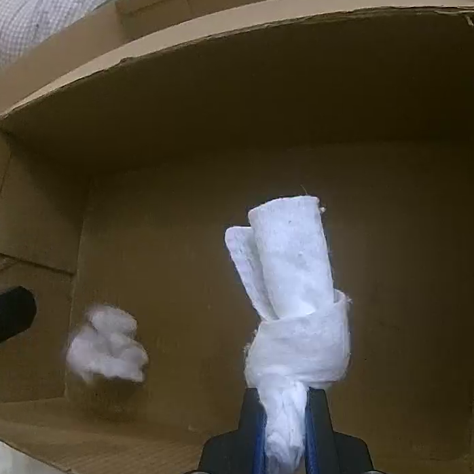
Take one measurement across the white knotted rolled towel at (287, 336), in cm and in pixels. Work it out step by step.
Real size ≈ 3.1 cm
Endpoints: (251, 342), (349, 328)
Size in pixels = sqrt((349 - 251)^2 + (342 - 328)^2) = 99 px
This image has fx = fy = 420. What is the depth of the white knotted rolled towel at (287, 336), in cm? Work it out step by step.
Depth = focal length * real size / size in pixels = 420 * 3.1 / 99 = 13.2 cm
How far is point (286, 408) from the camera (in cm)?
11.2
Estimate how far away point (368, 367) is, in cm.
21.0
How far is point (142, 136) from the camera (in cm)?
23.6
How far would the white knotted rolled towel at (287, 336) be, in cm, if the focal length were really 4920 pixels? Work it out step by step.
Depth = focal length * real size / size in pixels = 4920 * 3.1 / 99 = 154.1 cm
